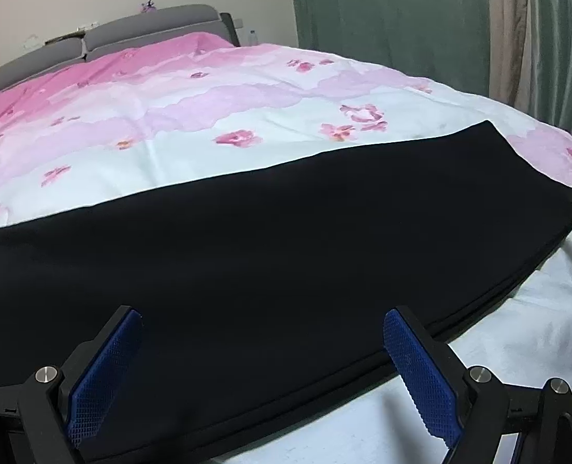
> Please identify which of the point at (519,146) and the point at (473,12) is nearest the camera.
the point at (519,146)
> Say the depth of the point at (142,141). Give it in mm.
approximately 415 millimetres
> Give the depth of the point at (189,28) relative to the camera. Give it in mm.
approximately 1597 millimetres
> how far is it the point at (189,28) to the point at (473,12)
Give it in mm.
approximately 1575 millimetres
